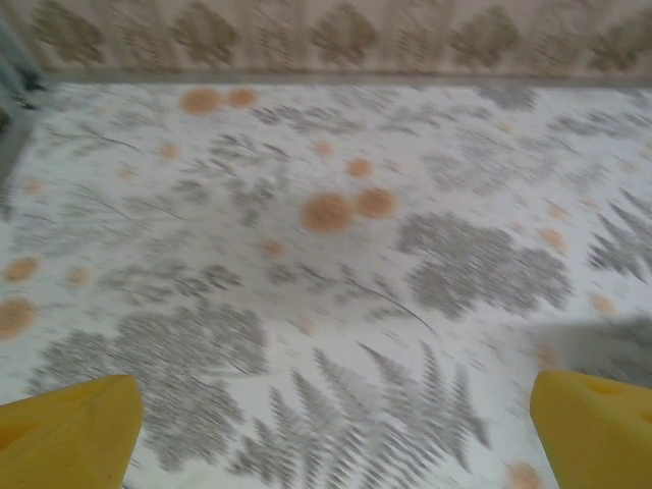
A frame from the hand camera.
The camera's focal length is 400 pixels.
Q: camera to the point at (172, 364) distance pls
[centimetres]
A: 26.4
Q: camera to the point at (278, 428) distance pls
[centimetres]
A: 24.4
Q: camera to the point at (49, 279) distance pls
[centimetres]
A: 29.5
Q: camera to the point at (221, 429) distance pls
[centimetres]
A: 24.4
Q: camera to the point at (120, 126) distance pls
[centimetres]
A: 37.3
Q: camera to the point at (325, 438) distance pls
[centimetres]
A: 24.1
